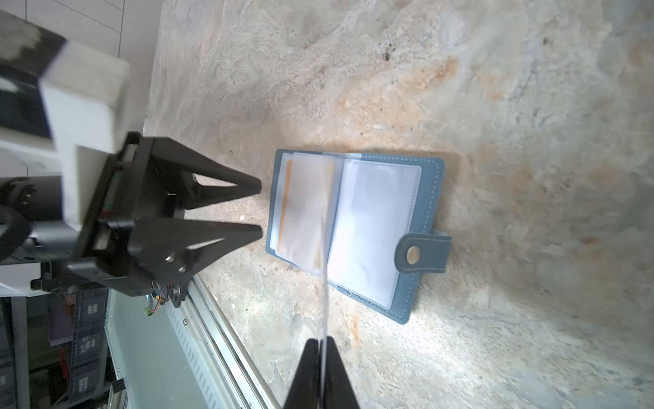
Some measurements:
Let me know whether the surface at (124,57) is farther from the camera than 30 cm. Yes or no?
Yes.

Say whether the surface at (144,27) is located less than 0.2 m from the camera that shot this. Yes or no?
No.

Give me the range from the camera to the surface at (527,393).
12.6 cm.

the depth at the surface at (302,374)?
7.3 cm.

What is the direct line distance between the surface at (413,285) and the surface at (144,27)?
68.5 cm.

